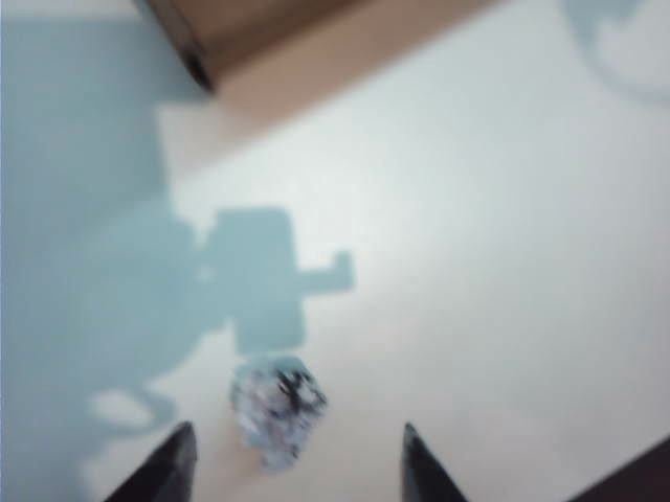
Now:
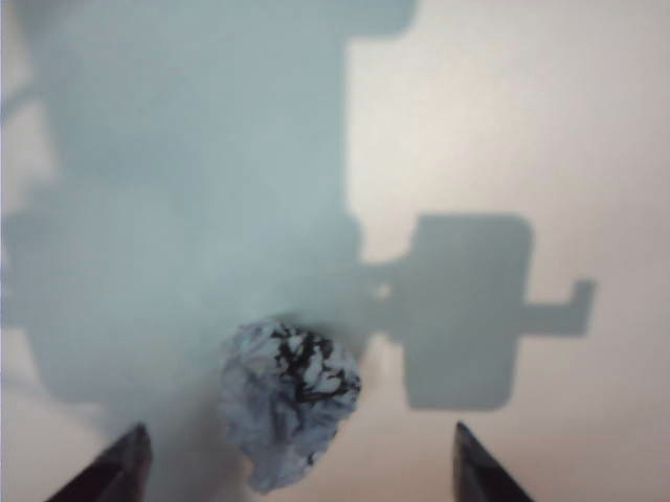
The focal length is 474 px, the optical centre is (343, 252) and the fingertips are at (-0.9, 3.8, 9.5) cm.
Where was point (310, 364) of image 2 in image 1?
[302, 386]
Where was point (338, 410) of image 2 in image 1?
[316, 417]
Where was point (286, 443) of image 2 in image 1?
[282, 444]
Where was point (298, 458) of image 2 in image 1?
[290, 454]
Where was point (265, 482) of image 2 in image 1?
[270, 472]
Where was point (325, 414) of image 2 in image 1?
[306, 421]
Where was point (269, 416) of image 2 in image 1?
[271, 427]
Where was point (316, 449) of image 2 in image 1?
[301, 446]
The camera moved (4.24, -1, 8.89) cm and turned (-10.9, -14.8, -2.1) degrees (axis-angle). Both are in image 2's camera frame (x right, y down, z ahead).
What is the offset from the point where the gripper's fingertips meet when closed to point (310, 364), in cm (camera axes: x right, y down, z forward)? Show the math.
Match in image 1: (302, 386)
Lens distortion: small
With the camera's turn undone = (302, 386) rotated by (10.9, 14.8, 2.1) degrees = (422, 294)
Disparity in x = 422 - 310 = 112 px
Pixels from centre = 422 - 343 = 79 px
Depth = (focal length × move right - pixels from centre × move ahead) / disparity = (474 × 4.24 - 79 × 8.89) / 112 = (2009.76 - 702.31) / 112 = 1307.45 / 112 = 11.7 cm
Right of the camera = (x - centre x) × depth / focal length = (310 - 343) × 11.7 / 474 = -0.8 cm
Down from the camera = (y - centre y) × depth / focal length = (364 - 252) × 11.7 / 474 = 2.8 cm
From the fingertips = (right, down, depth) - fingertips = (-0.8, 2.8, 11.7) - (-0.9, 3.8, 9.5) = (0.1, -1.0, 2.2) cm
Would closing now pinch that exact spot? no
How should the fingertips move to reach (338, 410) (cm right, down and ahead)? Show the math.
Match in image 1: (316, 417)
Lens distortion: small
With the camera's turn undone = (316, 417) rotated by (10.9, 14.8, 2.1) degrees = (434, 324)
Disparity in x = 434 - 338 = 96 px
Pixels from centre = 434 - 343 = 91 px
Depth = (focal length × move right - pixels from centre × move ahead) / disparity = (474 × 4.24 - 91 × 8.89) / 96 = (2009.76 - 808.99) / 96 = 1200.77 / 96 = 12.5 cm
Right of the camera = (x - centre x) × depth / focal length = (338 - 343) × 12.5 / 474 = -0.1 cm
Down from the camera = (y - centre y) × depth / focal length = (410 - 252) × 12.5 / 474 = 4.2 cm
From the fingertips = (right, down, depth) - fingertips = (-0.1, 4.2, 12.5) - (-0.9, 3.8, 9.5) = (0.8, 0.4, 3.0) cm
Would closing now pinch that exact spot? no
